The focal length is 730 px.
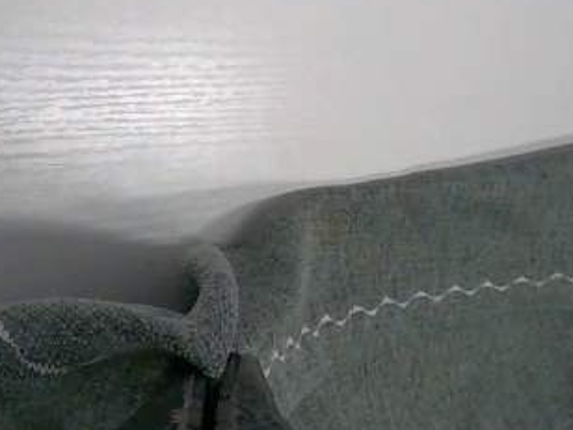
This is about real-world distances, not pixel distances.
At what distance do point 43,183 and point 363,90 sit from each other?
0.132 metres

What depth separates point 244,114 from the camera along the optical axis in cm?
25.7

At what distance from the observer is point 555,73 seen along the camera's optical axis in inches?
14.40

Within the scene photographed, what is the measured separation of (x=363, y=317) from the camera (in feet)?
0.975

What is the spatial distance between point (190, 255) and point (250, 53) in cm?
7.3

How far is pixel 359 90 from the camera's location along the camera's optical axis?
0.289 metres

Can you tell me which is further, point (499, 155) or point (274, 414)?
point (499, 155)

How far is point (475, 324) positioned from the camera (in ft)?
1.121

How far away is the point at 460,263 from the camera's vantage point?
331 mm

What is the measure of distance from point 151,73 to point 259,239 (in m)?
0.068

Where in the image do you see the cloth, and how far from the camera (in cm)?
[484,332], 34.6 cm

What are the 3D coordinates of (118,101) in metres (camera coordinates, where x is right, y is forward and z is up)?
(-0.053, 0.228, 0.035)

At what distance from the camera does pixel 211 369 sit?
0.126 m

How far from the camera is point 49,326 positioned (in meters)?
0.158

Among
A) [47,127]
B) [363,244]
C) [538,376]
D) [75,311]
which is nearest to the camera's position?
[75,311]

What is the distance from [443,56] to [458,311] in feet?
0.367

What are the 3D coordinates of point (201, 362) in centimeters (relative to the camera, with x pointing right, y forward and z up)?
(-1.5, 13.0, -2.7)

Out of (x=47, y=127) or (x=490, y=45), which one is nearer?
(x=47, y=127)
